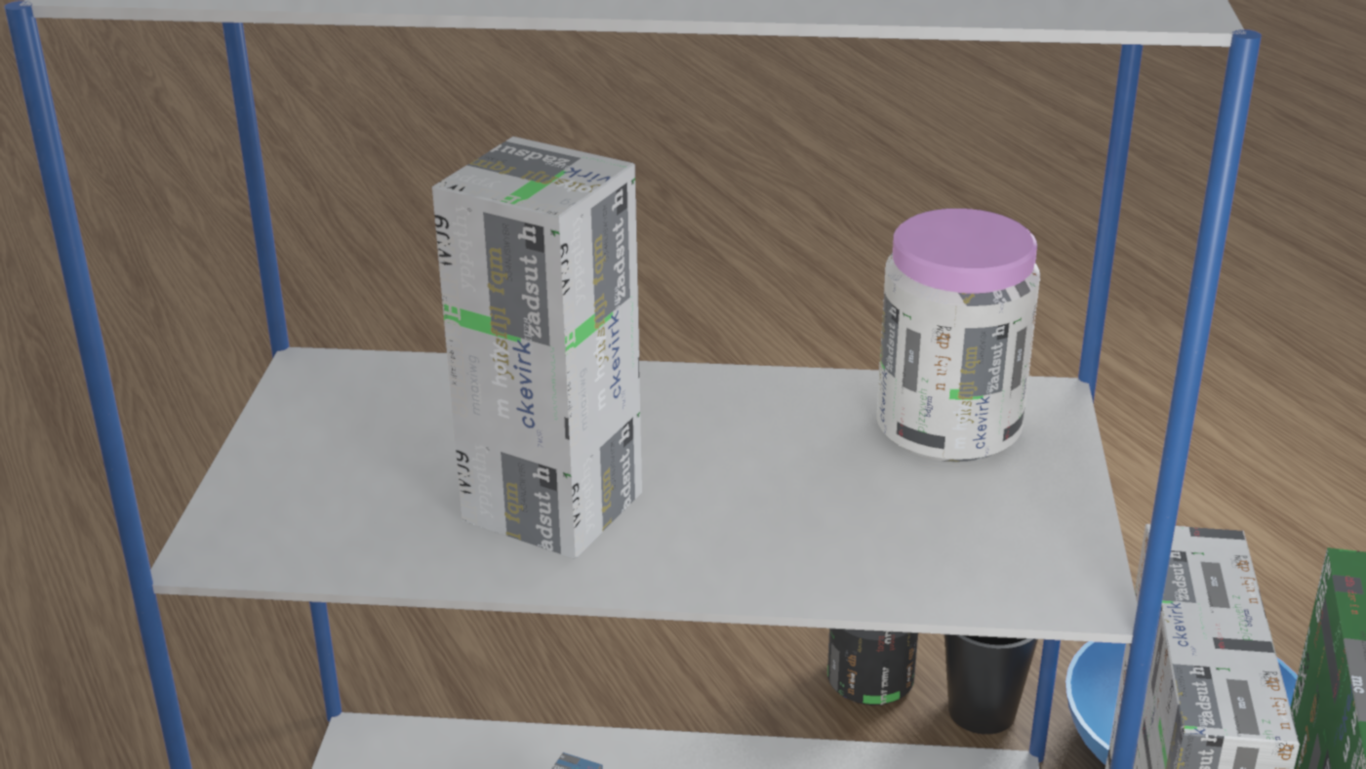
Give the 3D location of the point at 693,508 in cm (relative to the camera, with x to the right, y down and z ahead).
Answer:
(0.6, 6.8, 93.9)

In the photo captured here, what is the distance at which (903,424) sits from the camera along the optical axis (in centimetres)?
97.2

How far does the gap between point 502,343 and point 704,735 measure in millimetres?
478

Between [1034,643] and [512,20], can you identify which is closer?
[512,20]

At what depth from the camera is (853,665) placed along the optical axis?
48.93 inches

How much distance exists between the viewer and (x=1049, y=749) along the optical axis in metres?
1.223

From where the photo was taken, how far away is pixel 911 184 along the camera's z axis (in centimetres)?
205.0

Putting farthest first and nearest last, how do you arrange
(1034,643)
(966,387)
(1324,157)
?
(1324,157) > (1034,643) > (966,387)

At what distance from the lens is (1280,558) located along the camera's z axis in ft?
4.639

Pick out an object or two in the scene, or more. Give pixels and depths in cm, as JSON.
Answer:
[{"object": "box", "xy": [542, 341], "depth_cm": 83.8}]

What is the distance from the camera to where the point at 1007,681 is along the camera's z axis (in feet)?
3.952

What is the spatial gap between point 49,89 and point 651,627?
2.371ft

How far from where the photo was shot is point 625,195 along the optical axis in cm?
84.9

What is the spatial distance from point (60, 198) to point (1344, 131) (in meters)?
1.821

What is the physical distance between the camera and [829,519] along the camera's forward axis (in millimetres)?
930

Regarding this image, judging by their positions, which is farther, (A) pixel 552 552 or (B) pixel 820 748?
(B) pixel 820 748

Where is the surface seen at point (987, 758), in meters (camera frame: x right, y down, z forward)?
(0.215, 0.264, 1.208)

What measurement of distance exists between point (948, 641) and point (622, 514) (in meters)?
0.369
